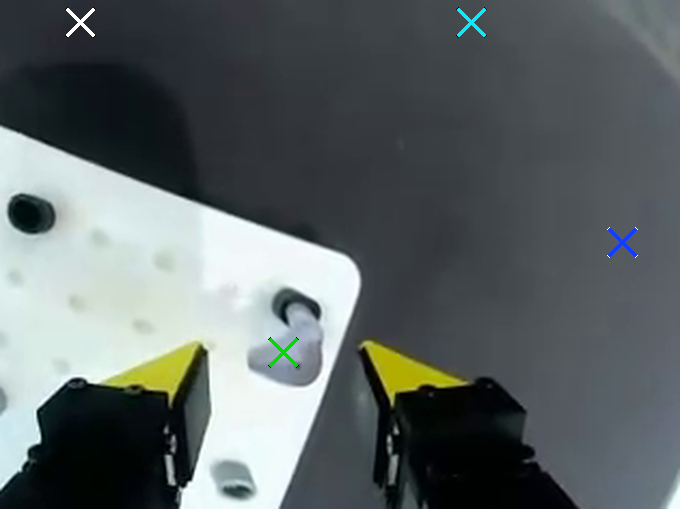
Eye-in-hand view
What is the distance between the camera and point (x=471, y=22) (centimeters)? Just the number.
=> 15.6
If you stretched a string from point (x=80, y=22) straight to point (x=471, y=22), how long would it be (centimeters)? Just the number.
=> 14.1
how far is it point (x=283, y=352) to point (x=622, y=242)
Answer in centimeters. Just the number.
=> 17.6
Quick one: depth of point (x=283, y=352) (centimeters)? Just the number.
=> 10.4
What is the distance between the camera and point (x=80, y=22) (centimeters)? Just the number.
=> 10.8
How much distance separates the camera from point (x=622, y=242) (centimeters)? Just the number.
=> 19.2
